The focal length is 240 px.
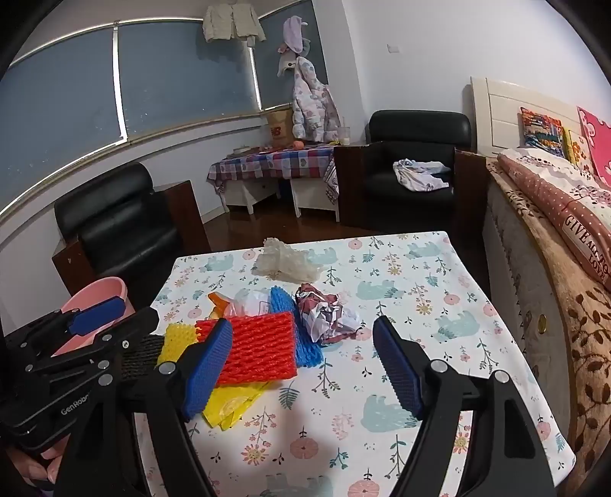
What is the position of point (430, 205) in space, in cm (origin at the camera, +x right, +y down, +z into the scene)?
(67.9, -29.1, 110.8)

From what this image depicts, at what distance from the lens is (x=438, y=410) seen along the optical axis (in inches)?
2.01

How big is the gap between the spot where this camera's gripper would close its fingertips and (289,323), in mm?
72

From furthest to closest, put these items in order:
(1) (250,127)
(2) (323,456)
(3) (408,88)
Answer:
(1) (250,127) > (3) (408,88) > (2) (323,456)

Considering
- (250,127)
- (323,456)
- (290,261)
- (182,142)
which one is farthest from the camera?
(250,127)

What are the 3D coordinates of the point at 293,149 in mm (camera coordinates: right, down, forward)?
(-85, -833, 1646)

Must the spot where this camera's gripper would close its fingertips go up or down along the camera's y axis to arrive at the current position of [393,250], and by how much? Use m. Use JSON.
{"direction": "up", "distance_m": 0.051}

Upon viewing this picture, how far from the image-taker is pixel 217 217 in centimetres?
222.4

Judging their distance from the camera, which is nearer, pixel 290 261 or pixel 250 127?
pixel 290 261

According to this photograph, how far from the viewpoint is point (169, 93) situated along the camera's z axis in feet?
4.616

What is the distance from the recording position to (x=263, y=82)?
6.794ft

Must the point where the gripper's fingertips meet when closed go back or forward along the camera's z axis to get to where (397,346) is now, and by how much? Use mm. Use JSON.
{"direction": "back", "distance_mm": 43}

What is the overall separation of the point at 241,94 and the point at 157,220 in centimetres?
174.0

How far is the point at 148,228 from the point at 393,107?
2028 mm

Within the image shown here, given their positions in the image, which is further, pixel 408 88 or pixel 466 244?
pixel 408 88

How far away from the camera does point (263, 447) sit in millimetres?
149

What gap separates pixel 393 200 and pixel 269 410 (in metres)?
1.270

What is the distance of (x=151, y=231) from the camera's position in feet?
3.842

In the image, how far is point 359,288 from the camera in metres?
0.310

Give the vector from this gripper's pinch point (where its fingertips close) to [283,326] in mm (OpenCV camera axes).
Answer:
(-19, 21, 67)

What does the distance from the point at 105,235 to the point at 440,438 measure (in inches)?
67.78

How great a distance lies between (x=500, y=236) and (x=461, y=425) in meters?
0.864

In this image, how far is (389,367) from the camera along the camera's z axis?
0.091m

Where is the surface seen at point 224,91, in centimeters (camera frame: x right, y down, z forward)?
(-81.6, -172.3, 185.9)

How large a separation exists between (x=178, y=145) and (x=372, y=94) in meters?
1.724

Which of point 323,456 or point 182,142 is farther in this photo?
point 182,142

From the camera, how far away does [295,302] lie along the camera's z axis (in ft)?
0.879
